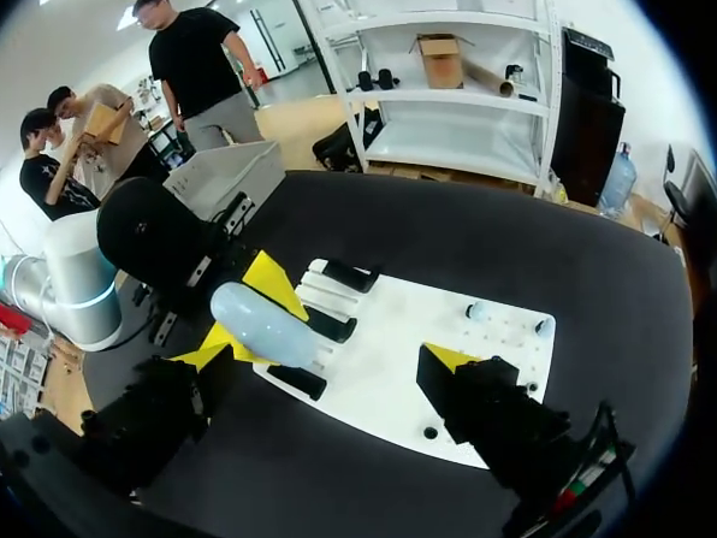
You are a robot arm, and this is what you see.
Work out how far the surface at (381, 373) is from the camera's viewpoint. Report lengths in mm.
~225 millimetres.
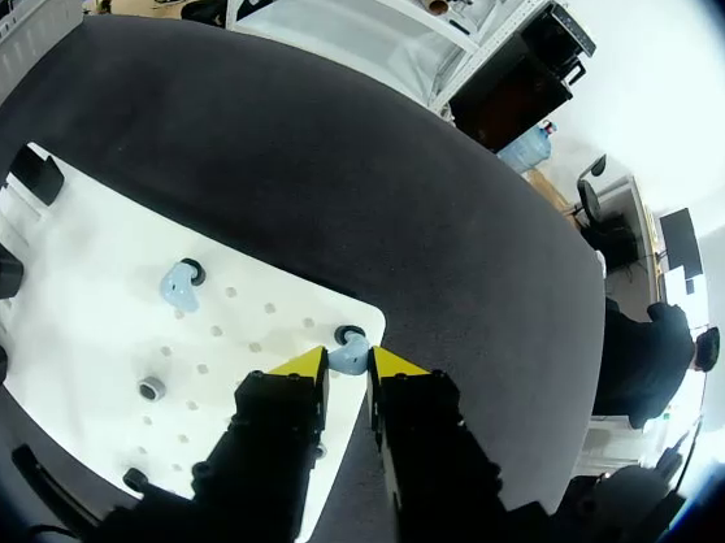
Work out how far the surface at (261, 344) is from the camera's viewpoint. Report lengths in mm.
~120 millimetres.
